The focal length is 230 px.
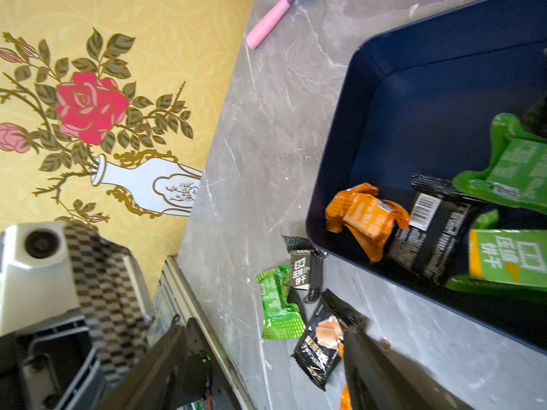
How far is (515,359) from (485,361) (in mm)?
16

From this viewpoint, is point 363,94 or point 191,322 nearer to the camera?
point 363,94

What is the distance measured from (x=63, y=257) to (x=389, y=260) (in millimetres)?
276

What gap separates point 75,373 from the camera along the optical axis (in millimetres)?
141

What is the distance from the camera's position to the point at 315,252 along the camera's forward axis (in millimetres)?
269

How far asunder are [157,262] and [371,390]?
64.4 centimetres

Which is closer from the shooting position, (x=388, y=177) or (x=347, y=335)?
(x=347, y=335)

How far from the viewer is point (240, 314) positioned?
0.356 meters

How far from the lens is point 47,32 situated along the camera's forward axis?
1.222ft

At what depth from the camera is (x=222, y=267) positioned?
1.349 feet

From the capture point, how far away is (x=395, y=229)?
0.215m

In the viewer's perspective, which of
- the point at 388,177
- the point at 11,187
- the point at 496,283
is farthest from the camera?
the point at 11,187

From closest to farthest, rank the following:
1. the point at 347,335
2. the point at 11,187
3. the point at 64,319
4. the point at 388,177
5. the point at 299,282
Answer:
the point at 347,335
the point at 64,319
the point at 388,177
the point at 299,282
the point at 11,187

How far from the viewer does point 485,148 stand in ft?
0.624

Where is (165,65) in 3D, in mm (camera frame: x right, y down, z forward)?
(-242, -291, 503)

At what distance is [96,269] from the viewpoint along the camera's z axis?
9.4 cm

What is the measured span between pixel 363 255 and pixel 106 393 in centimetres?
22.4

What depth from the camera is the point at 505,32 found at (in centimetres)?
17.4

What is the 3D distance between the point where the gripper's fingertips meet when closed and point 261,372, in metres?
0.268

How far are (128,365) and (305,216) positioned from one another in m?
0.250

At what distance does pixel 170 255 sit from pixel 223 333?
1.025 ft

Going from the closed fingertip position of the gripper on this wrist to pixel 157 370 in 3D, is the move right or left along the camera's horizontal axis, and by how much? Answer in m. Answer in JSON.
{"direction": "left", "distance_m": 0.034}

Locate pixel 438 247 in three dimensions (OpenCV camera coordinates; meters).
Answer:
(0.127, 0.031, 0.187)

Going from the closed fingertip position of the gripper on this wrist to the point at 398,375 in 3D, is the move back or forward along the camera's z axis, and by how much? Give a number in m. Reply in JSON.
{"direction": "back", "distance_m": 0.024}

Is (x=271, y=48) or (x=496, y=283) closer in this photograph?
(x=496, y=283)

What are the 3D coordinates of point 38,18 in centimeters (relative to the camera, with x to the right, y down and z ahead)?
(-39.3, -29.0, 36.3)

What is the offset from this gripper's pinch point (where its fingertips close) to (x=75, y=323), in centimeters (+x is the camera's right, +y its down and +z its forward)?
(-11.6, 1.6, 3.8)
